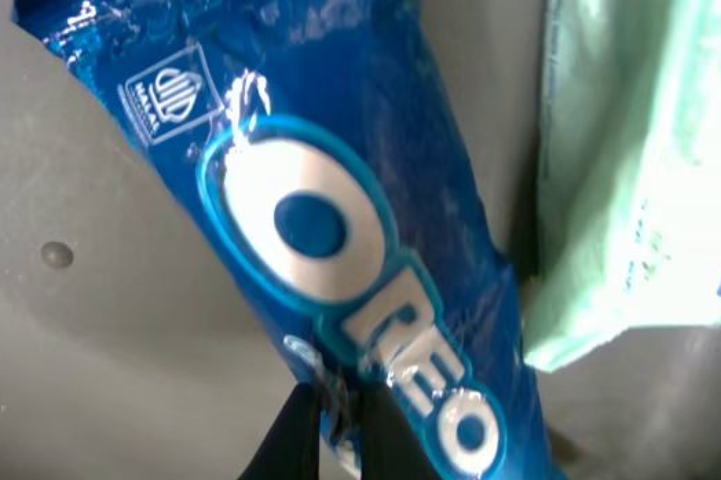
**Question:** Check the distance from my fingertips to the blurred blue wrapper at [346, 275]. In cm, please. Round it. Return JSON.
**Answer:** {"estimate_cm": 4}

